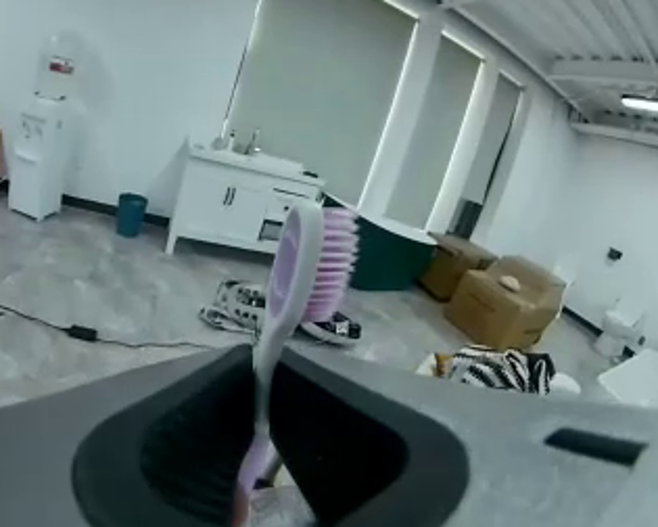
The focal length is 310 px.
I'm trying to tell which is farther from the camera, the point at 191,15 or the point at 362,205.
the point at 362,205
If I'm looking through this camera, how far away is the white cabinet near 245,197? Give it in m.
2.02 metres
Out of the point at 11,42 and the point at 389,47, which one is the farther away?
the point at 389,47
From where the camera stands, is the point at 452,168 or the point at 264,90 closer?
the point at 264,90
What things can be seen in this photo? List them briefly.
brush, gripper, shoes, cardboard boxes, sink cabinet, bin, water dispenser, blinds, cable, striped cloth
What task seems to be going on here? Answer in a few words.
holding a brush with the gripper
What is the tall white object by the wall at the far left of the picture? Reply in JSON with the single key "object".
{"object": "water dispenser"}
